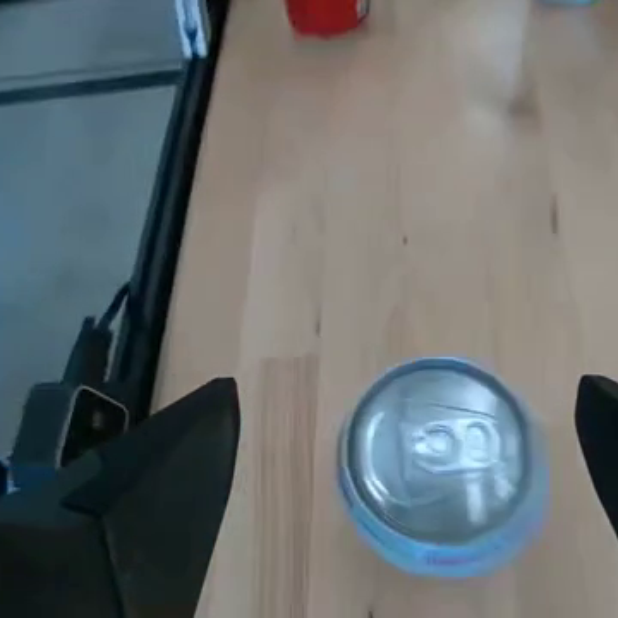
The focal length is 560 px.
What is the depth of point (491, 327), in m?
0.302
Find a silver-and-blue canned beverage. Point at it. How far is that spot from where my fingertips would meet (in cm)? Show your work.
Where the fingertips would meet: pixel (409, 404), depth ≈ 10.9 cm
Silver-and-blue canned beverage: pixel (443, 457), depth ≈ 15.6 cm
Ahead = object depth − fingertip depth = 15.6 − 10.9 = 4.7 cm
Right of the fingertips ≈ 1.4 cm
Down from the fingertips ≈ 2.3 cm
Distance = √(ahead² + right² + down²) = √(4.7² + 1.4² + 2.3²) = 5.4 cm
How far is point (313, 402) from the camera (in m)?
0.298
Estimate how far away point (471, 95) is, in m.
0.383
